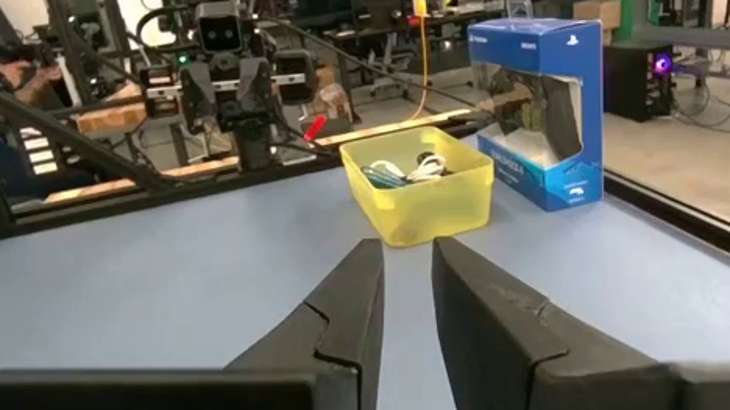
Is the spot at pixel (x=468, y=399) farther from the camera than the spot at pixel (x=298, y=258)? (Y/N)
N
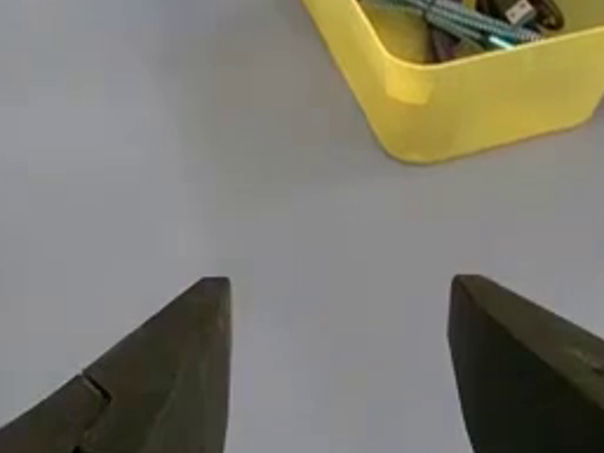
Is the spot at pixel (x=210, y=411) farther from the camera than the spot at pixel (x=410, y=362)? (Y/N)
N
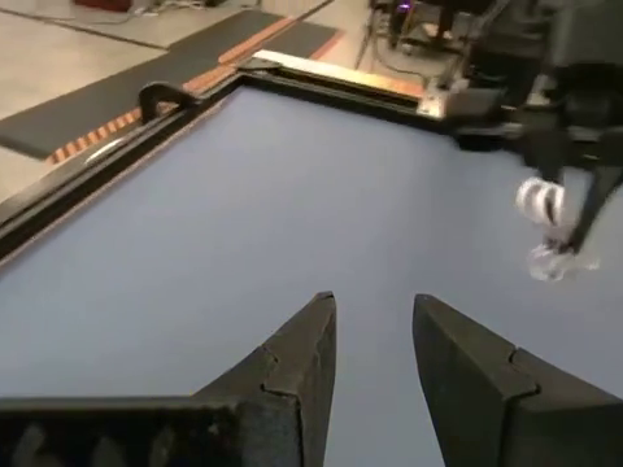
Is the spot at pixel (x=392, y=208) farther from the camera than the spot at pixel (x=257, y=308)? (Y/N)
Y
